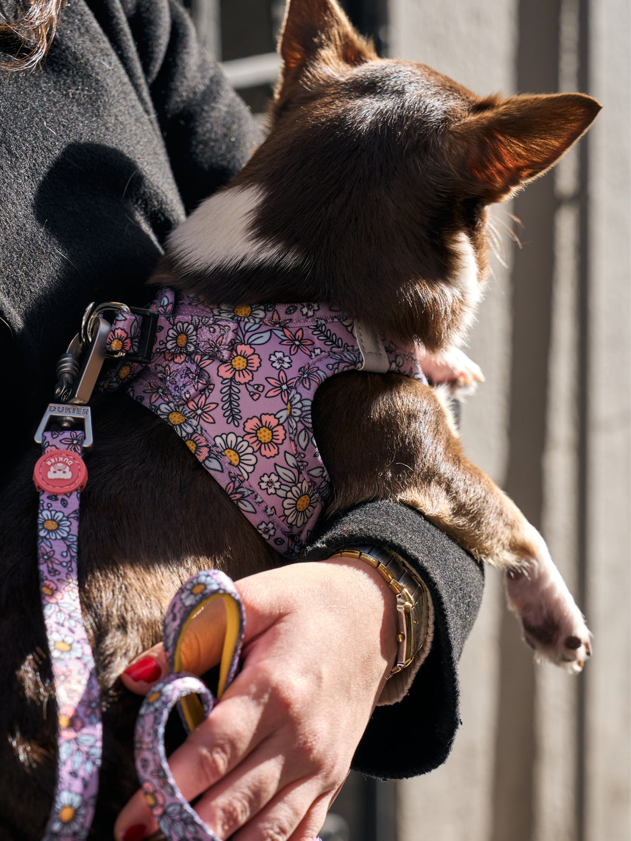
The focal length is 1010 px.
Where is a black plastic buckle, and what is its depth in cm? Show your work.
Position in the image: (144, 336)
Edge pixels: (139, 361), (149, 309)
Size in pixels = sqrt((149 - 139)**2 + (361 - 309)**2) = 53 px
Actual size ~ 2.5 cm
Distance = focal length * actual size / size in pixels = 1010 * 2.5 / 53 = 47.6 cm
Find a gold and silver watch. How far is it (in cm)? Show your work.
Position in the image: (404, 600)
Edge pixels: (377, 546), (419, 650)
Size in pixels = sqrt((419 - 377)**2 + (650 - 546)**2) = 112 px
Actual size ~ 4.9 cm
Distance = focal length * actual size / size in pixels = 1010 * 4.9 / 112 = 44.2 cm
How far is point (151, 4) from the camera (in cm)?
58.0
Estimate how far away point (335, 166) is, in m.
0.520
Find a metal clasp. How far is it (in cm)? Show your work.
Position in the image: (67, 420)
Edge pixels: (43, 417), (91, 424)
Size in pixels = sqrt((91 - 43)**2 + (424 - 417)**2) = 49 px
Actual size ~ 2.1 cm
Distance = focal length * actual size / size in pixels = 1010 * 2.1 / 49 = 43.3 cm
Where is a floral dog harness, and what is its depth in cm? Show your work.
Position in the image: (250, 398)
Edge pixels: (154, 302), (328, 481)
Size in pixels = sqrt((328 - 154)**2 + (481 - 302)**2) = 250 px
Actual size ~ 11.7 cm
Distance = focal length * actual size / size in pixels = 1010 * 11.7 / 250 = 47.3 cm
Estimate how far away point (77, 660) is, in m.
0.387
